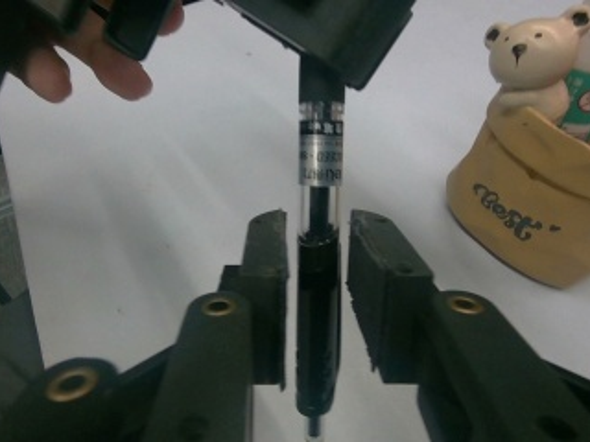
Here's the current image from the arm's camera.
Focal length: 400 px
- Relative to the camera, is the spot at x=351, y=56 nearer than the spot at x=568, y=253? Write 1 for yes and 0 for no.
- 1
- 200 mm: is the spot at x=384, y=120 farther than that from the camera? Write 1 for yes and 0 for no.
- 1
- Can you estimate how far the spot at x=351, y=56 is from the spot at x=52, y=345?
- around 185 mm
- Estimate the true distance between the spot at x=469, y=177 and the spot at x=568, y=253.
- around 50 mm
